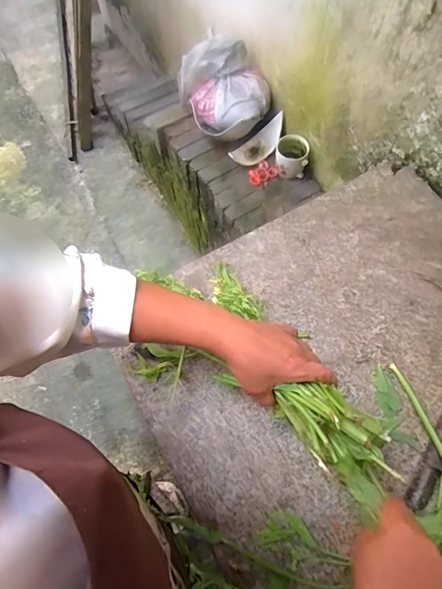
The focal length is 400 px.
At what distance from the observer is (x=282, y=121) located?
102.9 cm

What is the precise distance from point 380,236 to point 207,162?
55.7 centimetres

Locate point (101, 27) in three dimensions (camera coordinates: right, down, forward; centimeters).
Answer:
(-59.9, -134.0, 200.0)

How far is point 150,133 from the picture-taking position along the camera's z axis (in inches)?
50.87

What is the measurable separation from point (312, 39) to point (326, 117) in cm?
15.9

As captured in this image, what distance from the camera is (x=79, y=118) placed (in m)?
1.76

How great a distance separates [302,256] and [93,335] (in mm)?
378

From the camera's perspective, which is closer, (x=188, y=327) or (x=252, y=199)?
(x=188, y=327)

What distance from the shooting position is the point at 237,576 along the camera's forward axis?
47.0cm

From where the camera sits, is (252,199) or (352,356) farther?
(252,199)

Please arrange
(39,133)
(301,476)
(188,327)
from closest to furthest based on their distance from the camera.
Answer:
(188,327), (301,476), (39,133)

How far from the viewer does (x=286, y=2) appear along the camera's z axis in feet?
2.67

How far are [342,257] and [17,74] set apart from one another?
1.98m

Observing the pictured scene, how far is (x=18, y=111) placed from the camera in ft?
5.89

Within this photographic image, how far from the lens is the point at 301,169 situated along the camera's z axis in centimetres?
99.1

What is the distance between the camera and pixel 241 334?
15.54 inches

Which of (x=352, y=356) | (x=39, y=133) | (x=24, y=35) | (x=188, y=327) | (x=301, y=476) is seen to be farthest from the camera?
(x=24, y=35)

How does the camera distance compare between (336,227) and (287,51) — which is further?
(287,51)

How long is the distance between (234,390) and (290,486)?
139 millimetres

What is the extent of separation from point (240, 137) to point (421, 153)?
470 millimetres

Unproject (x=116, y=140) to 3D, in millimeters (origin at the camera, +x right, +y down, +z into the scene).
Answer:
(-446, -658, 1700)

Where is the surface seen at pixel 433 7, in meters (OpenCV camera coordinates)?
(0.301, -0.407, 0.566)

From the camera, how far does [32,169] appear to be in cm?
172.1
